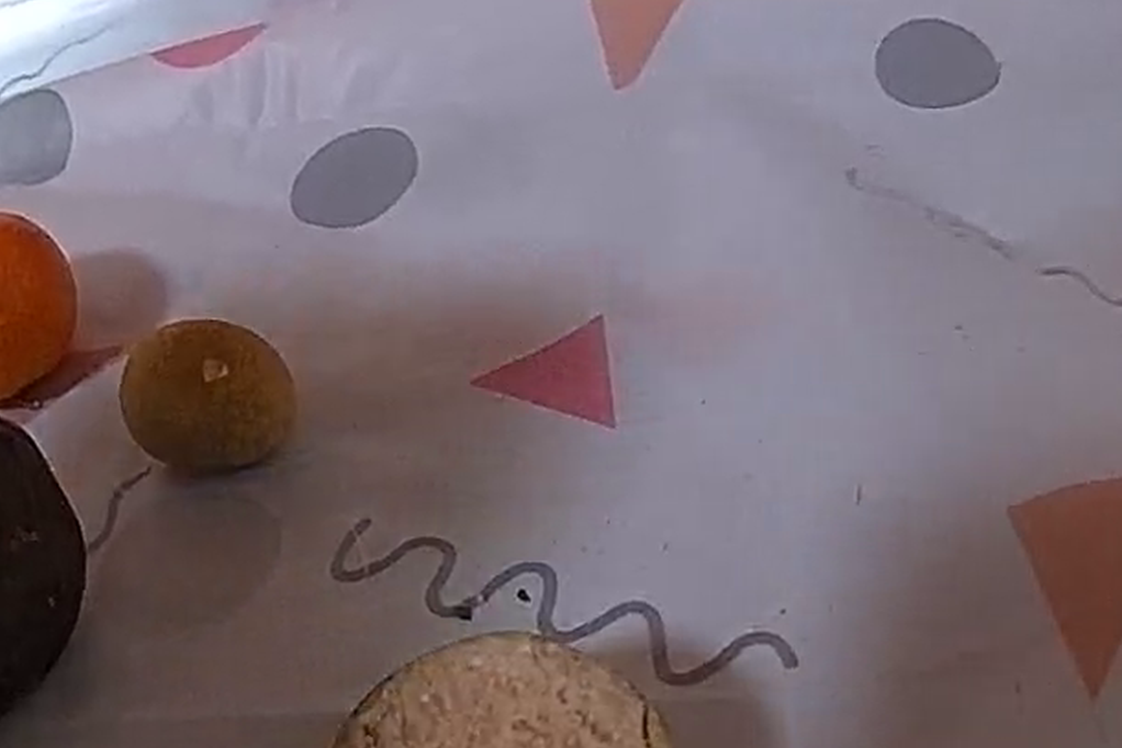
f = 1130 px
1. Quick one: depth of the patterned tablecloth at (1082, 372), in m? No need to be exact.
0.17 m from the camera.
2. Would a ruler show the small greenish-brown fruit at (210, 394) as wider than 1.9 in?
no
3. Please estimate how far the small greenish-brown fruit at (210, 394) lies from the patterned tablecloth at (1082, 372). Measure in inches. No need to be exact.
Just about 6 in.
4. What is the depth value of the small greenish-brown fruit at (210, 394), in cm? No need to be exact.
Somewhere near 18 cm.
